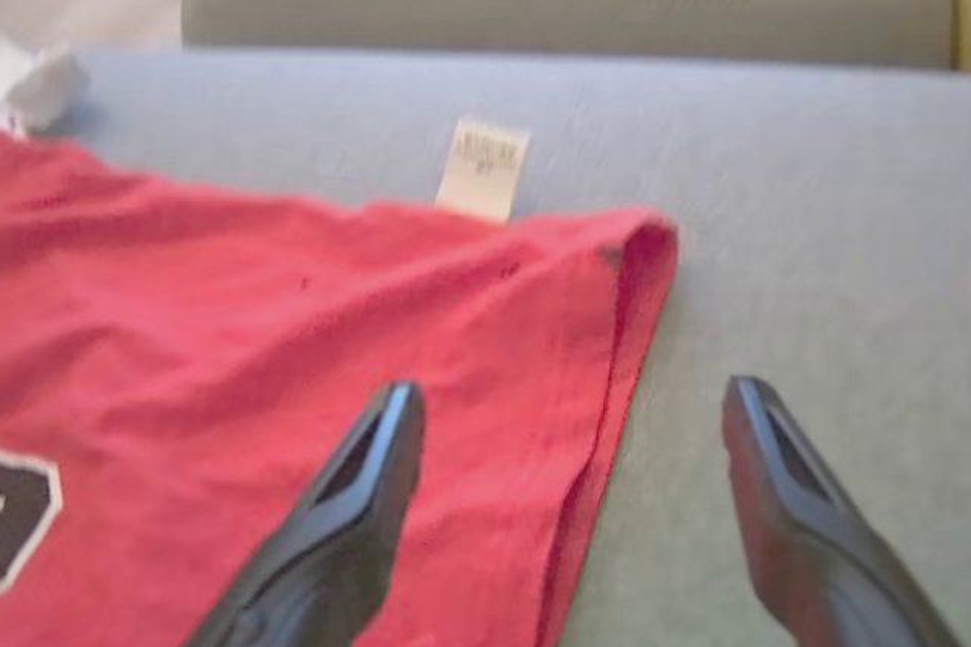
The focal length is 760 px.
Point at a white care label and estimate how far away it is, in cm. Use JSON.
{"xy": [487, 148], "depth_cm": 27.5}
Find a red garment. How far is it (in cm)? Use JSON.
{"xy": [40, 357], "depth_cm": 23.8}
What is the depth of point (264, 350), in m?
0.226
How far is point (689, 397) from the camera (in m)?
0.222
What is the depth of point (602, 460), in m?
0.206
